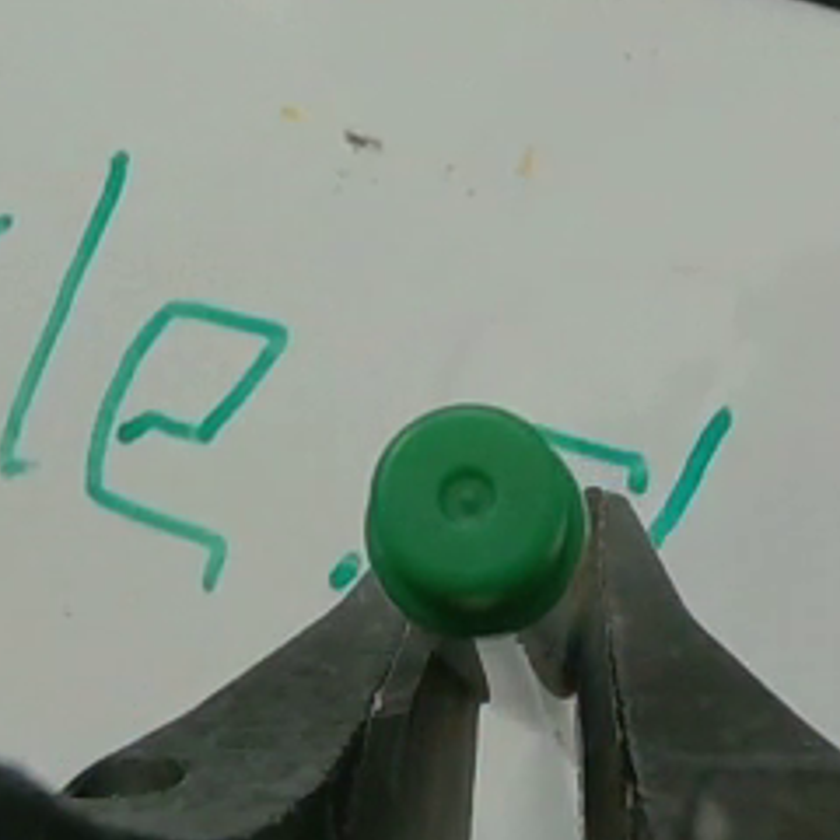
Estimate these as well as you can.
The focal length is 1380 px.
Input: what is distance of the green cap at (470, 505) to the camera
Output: Roughly 9.4 centimeters from the viewpoint.
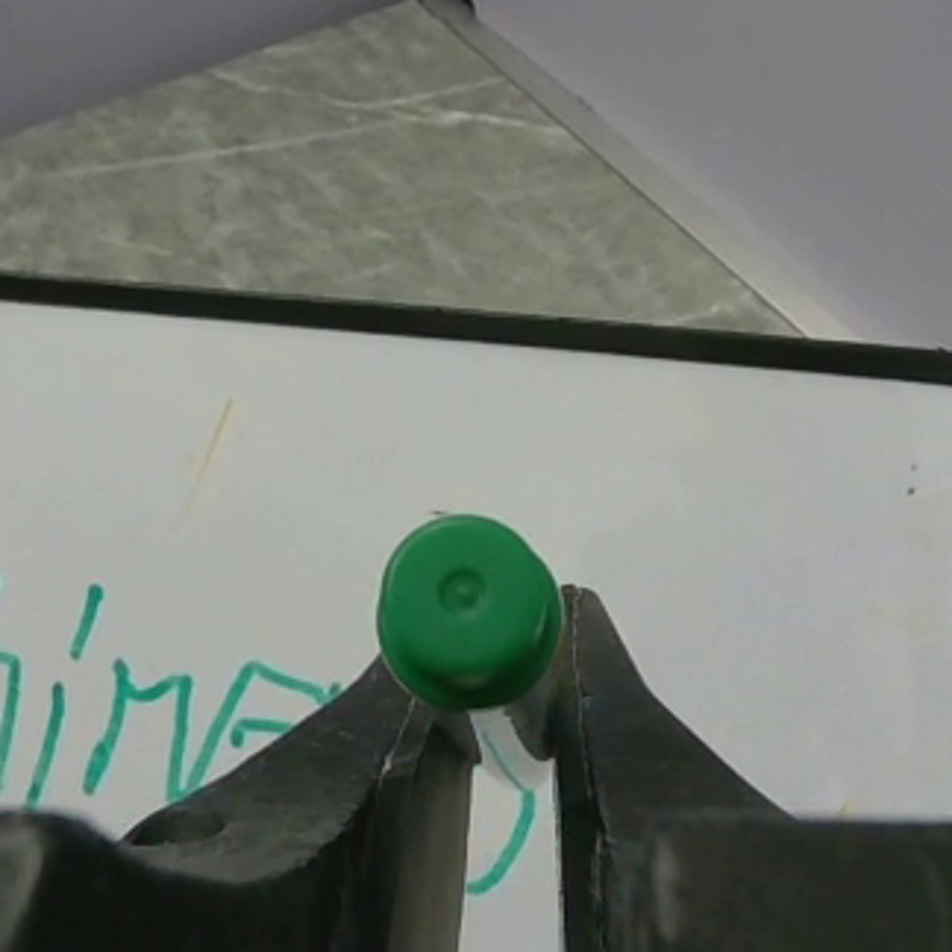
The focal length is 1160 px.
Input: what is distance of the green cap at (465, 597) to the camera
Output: Roughly 9.7 centimeters from the viewpoint.
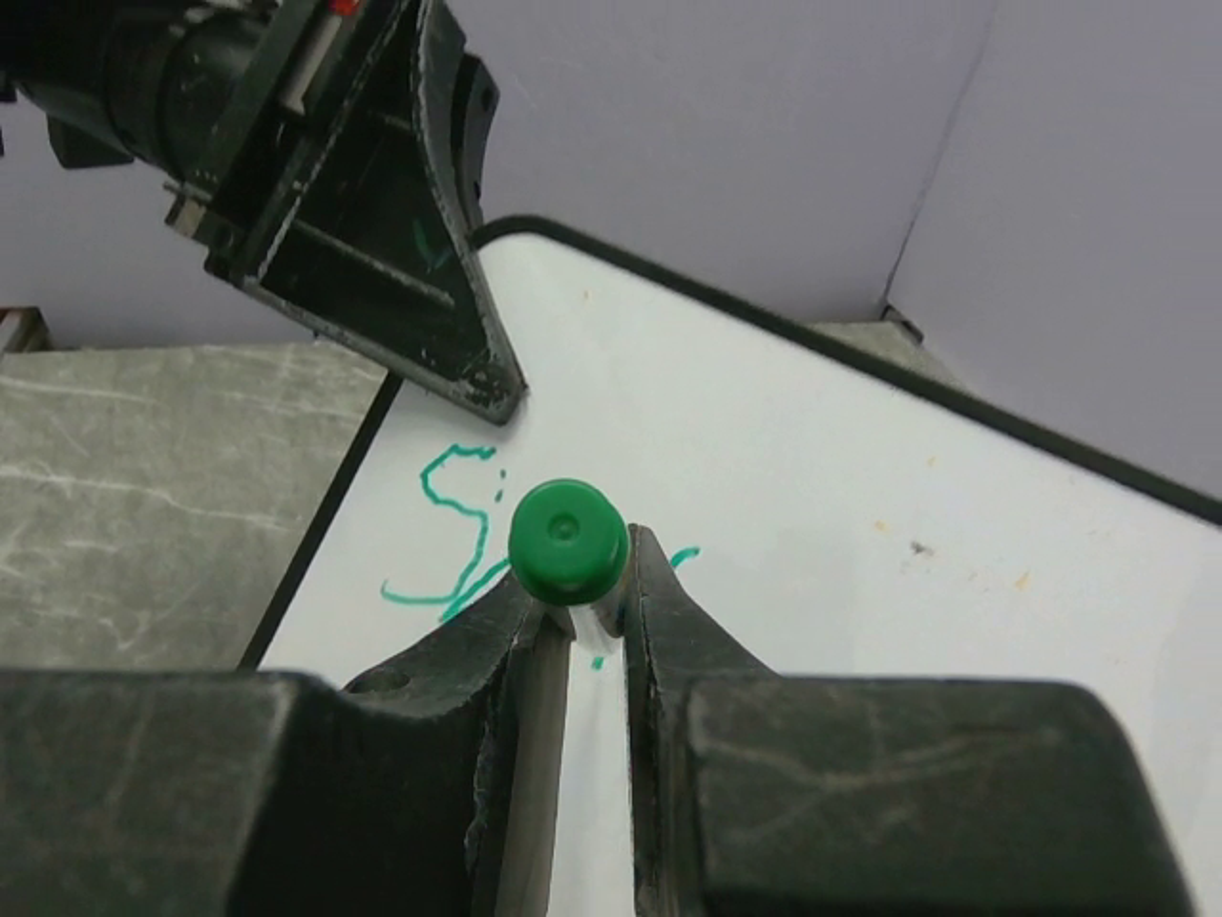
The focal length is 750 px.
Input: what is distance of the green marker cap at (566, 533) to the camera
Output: Roughly 9.8 centimeters from the viewpoint.
